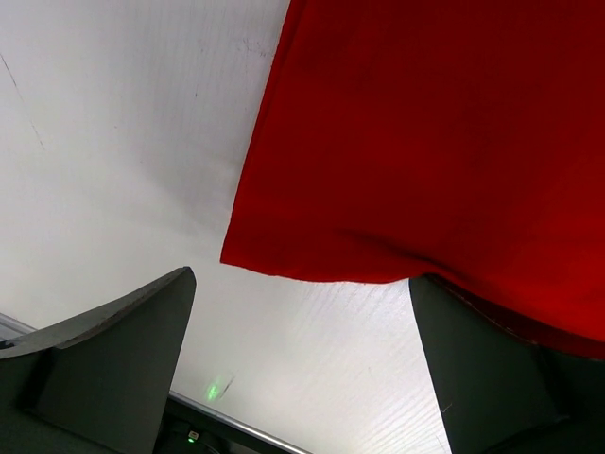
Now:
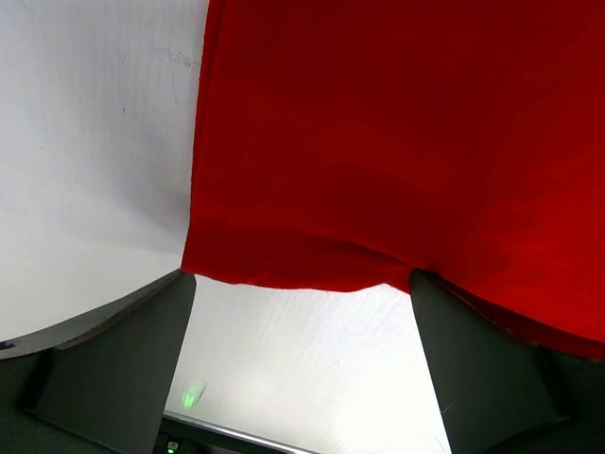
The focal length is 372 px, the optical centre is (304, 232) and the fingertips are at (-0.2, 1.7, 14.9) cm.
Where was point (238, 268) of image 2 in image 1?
[274, 258]
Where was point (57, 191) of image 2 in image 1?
[119, 170]
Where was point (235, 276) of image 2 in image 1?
[270, 267]
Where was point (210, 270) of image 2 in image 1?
[247, 260]
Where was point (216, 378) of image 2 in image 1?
[243, 372]
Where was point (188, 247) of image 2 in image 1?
[229, 235]
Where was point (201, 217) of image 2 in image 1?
[246, 205]
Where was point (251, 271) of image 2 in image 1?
[286, 263]
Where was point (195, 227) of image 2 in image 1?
[238, 215]
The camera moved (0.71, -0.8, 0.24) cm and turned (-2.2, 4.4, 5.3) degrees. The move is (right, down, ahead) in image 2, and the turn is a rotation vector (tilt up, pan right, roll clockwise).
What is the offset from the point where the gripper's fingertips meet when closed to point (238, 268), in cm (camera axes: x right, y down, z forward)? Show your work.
In image 1: (274, 258)
Lens distortion: small
Without the rotation = (274, 258) rotated by (2.2, -4.4, -5.3) degrees = (247, 248)
Parallax in y = 248 - 268 = -20 px
Pixels from centre = 248 - 232 = 16 px
Depth = (focal length * move down - pixels from centre * move ahead) / parallax = (372 * (-0.8) - 16 * 0.24) / (-20) = (-297.6 - 3.84) / (-20) = -301.44 / (-20) = 15.1 cm
Right of the camera = (x - centre x) * depth / focal length = (238 - 304) * 15.1 / 372 = -2.7 cm
Down from the camera = (y - centre y) * depth / focal length = (268 - 232) * 15.1 / 372 = 1.5 cm
From the fingertips = (right, down, depth) - fingertips = (-2.7, 1.5, 15.1) - (-0.2, 1.7, 14.9) = (-2.5, -0.2, 0.2) cm
Between the fingers? maybe
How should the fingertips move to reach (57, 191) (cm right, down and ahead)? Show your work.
In image 1: (119, 170)
Lens distortion: small
Without the rotation = (119, 170) rotated by (2.2, -4.4, -5.3) degrees = (75, 172)
Parallax in y = 172 - 191 = -19 px
Pixels from centre = 172 - 232 = -60 px
Depth = (focal length * move down - pixels from centre * move ahead) / parallax = (372 * (-0.8) - (-60) * 0.24) / (-19) = (-297.6 - (-14.4)) / (-19) = -283.2 / (-19) = 14.9 cm
Right of the camera = (x - centre x) * depth / focal length = (57 - 304) * 14.9 / 372 = -9.9 cm
Down from the camera = (y - centre y) * depth / focal length = (191 - 232) * 14.9 / 372 = -1.6 cm
From the fingertips = (right, down, depth) - fingertips = (-9.9, -1.6, 14.9) - (-0.2, 1.7, 14.9) = (-9.7, -3.3, 0.0) cm
Between the fingers? no
